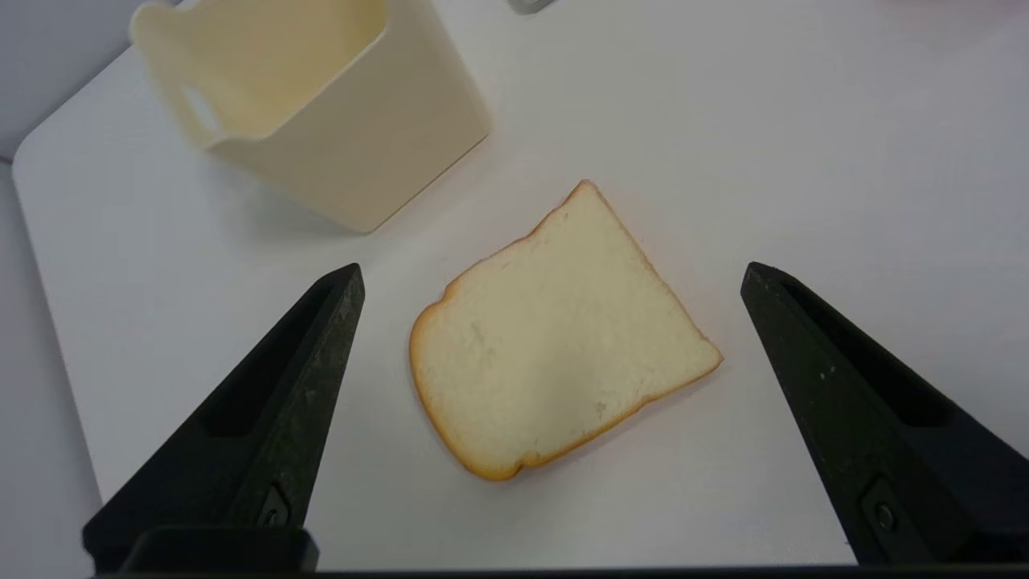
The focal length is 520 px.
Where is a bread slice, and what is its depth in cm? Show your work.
Location: (559, 340)
Endpoints: (438, 432), (654, 271)
Apparent size = √((654 − 438)² + (432 − 271)²) = 269 px
Real size ≈ 13.1 cm
Distance = focal length × real size ÷ apparent size = 520 × 13.1 ÷ 269 = 25.3 cm
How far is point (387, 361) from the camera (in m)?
0.296
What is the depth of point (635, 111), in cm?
28.7
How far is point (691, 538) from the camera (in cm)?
23.3
